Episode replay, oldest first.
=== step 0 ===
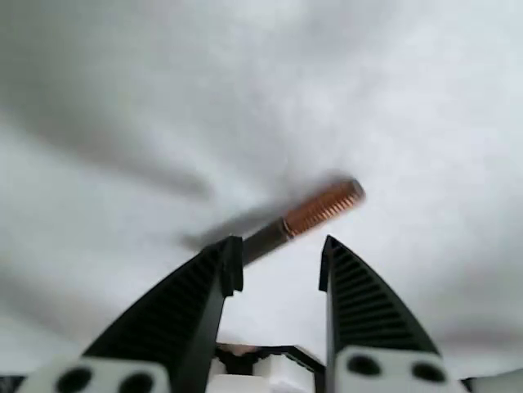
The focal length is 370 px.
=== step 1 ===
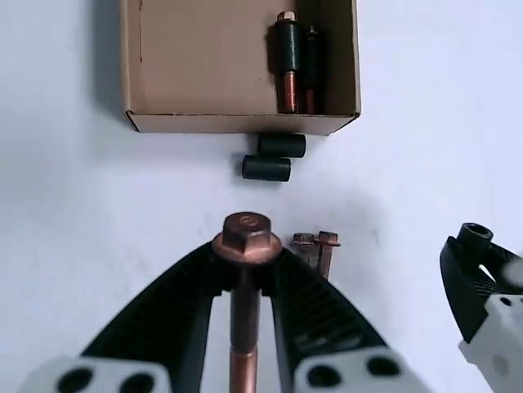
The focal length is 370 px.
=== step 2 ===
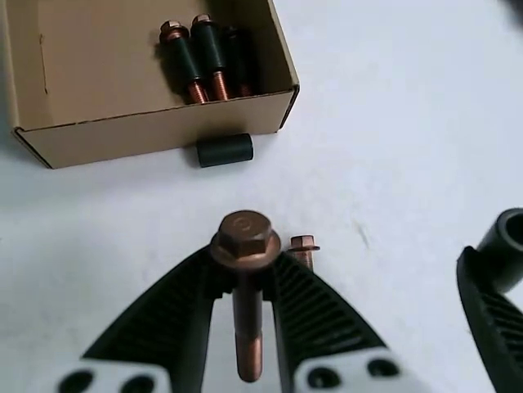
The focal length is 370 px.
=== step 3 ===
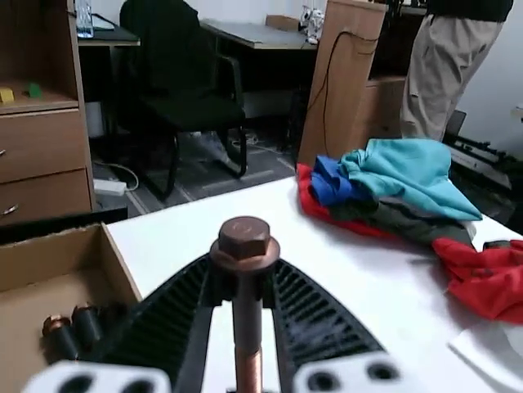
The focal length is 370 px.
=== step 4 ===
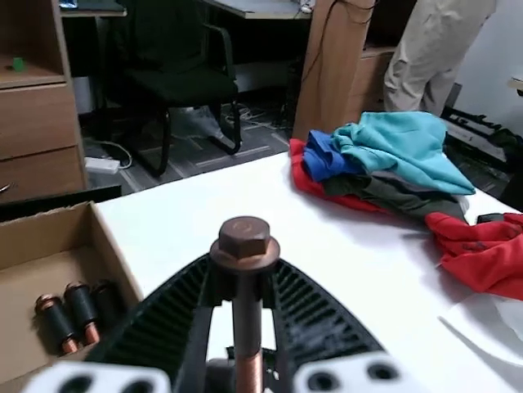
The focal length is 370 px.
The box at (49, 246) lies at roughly 36.0 cm from the camera.
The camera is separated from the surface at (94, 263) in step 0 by 17.9 cm.
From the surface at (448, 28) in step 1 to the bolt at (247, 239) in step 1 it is 34.0 cm.
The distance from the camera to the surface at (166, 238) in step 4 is 40.7 cm.
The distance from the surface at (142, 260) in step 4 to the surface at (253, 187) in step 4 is 19.2 cm.
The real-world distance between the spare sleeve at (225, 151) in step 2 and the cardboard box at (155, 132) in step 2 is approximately 5.3 cm.
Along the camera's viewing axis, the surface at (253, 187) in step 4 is 51.2 cm out.
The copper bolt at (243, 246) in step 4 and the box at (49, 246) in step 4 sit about 31.3 cm from each other.
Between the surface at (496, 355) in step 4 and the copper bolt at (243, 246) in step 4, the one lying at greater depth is the surface at (496, 355) in step 4.
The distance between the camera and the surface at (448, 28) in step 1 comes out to 34.9 cm.
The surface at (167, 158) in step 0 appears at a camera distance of 11.7 cm.
